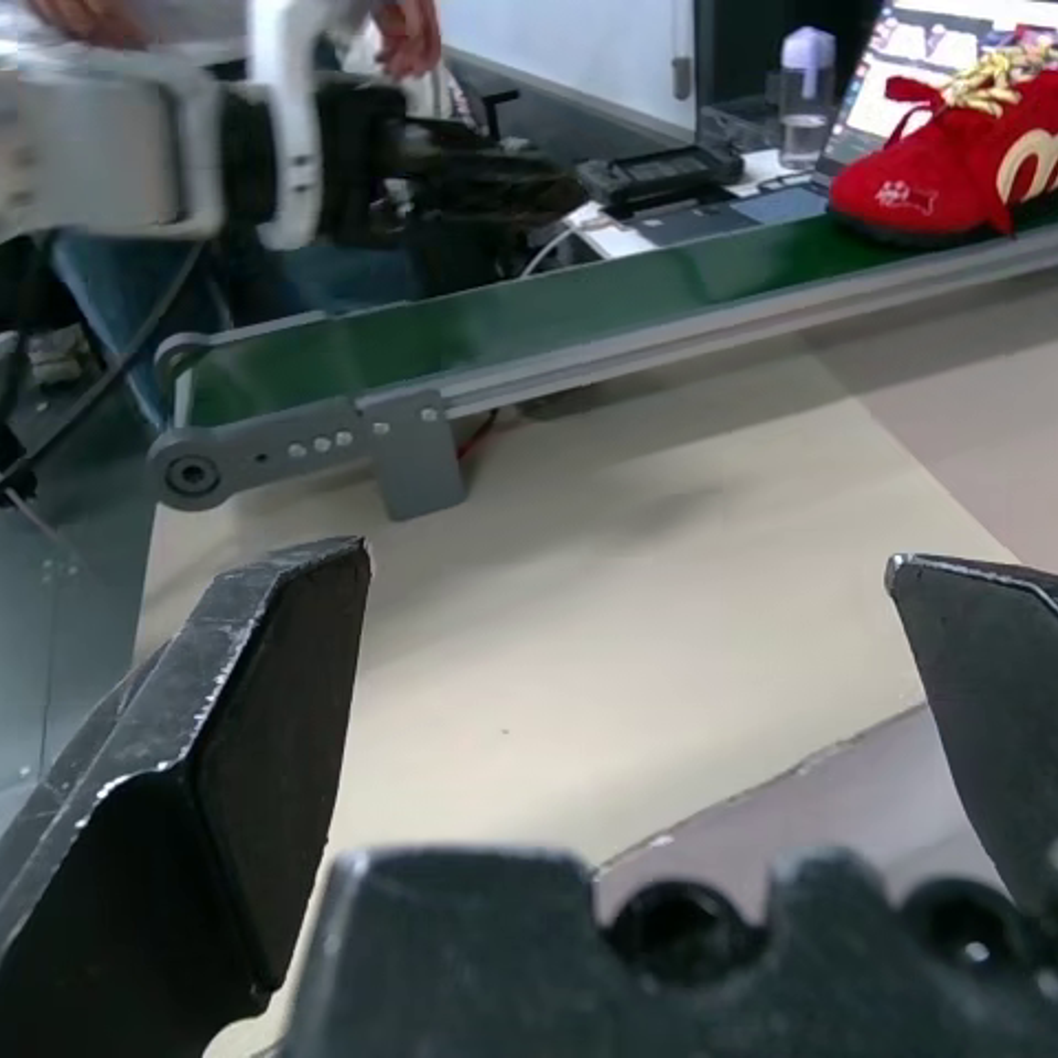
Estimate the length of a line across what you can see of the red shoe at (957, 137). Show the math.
True size: about 9.4 cm
Edge pixels: (957, 78), (957, 243)
Size in the image = 243 - 78 = 165 px
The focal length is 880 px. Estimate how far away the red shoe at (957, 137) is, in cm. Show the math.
Depth = focal length * true size / size in the image = 880 * 9.4 / 165 = 50.1 cm
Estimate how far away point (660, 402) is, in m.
0.460
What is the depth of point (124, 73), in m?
0.294
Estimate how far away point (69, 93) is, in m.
0.284
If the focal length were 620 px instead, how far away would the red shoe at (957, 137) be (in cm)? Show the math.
Depth = focal length * true size / size in the image = 620 * 9.4 / 165 = 35.3 cm
